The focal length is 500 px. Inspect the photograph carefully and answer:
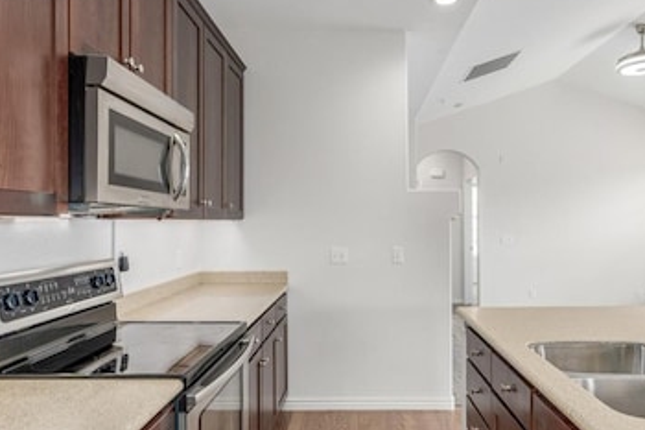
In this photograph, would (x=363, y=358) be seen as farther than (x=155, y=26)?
Yes

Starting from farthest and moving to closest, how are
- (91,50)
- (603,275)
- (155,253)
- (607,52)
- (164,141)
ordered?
(603,275) > (607,52) > (155,253) > (164,141) > (91,50)

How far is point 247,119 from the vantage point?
3.58 meters

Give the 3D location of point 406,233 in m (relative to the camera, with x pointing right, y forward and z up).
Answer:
(0.60, 3.48, -0.13)

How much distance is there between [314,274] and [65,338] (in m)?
1.94

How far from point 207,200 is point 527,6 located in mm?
2449

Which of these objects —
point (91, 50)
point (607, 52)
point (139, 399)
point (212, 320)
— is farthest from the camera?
point (607, 52)

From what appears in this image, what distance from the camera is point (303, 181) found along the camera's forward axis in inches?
139

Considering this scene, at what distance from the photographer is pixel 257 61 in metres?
3.56

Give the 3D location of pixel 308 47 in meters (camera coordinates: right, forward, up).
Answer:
(-0.08, 3.51, 1.16)

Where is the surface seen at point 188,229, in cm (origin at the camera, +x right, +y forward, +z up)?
(-84, 332, -9)

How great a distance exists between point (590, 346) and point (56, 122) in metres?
1.88

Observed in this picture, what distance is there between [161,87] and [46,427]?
1.39 metres

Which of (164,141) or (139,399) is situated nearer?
(139,399)

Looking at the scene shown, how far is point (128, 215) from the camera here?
1921 millimetres

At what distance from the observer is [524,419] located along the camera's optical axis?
148cm

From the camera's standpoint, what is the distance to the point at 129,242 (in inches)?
99.9

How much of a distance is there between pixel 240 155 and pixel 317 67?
2.67ft

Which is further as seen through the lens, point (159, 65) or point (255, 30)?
point (255, 30)

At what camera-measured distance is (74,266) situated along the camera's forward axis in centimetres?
193

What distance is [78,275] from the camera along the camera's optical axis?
6.33 ft

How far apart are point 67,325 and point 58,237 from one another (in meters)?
0.37

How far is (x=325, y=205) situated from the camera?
11.6 feet
